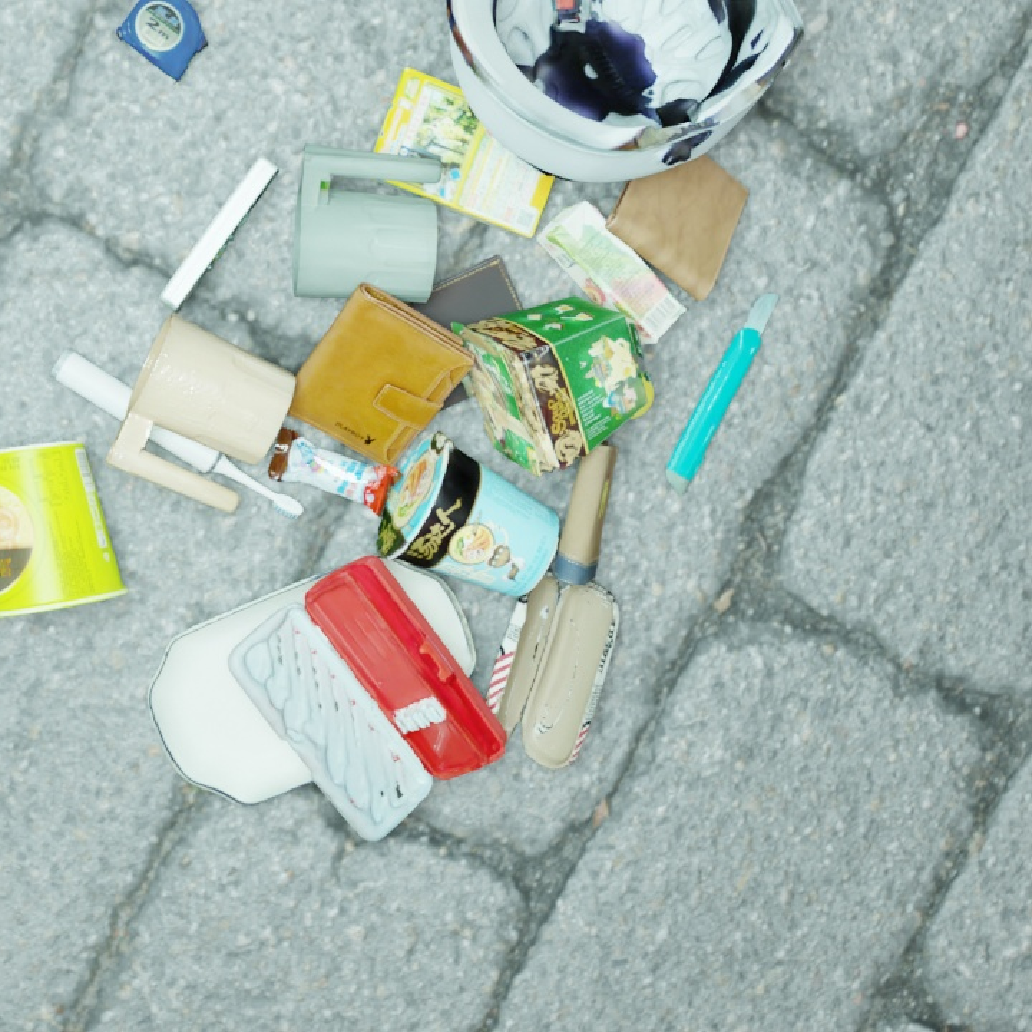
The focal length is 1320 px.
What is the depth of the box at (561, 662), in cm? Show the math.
Endpoints: (592, 581), (532, 760)
Real span ≈ 15.7 cm
Apparent span = sqrt((592 - 532)^2 + (760 - 581)^2) = 189 px
Distance = focal length * real span / apparent span = 1320 * 15.7 / 189 = 109.7 cm
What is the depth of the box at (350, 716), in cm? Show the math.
Endpoints: (285, 606), (428, 796)
Real span ≈ 18.9 cm
Apparent span = sqrt((428 - 285)^2 + (796 - 606)^2) = 238 px
Distance = focal length * real span / apparent span = 1320 * 18.9 / 238 = 104.8 cm
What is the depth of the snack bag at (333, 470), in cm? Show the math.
Endpoints: (272, 451), (387, 494)
Real span ≈ 9.9 cm
Apparent span = sqrt((387 - 272)^2 + (494 - 451)^2) = 123 px
Distance = focal length * real span / apparent span = 1320 * 9.9 / 123 = 106.2 cm
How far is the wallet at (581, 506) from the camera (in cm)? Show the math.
Endpoints: (602, 445), (571, 584)
Real span ≈ 11.6 cm
Apparent span = sqrt((602 - 571)^2 + (584 - 445)^2) = 142 px
Distance = focal length * real span / apparent span = 1320 * 11.6 / 142 = 107.8 cm
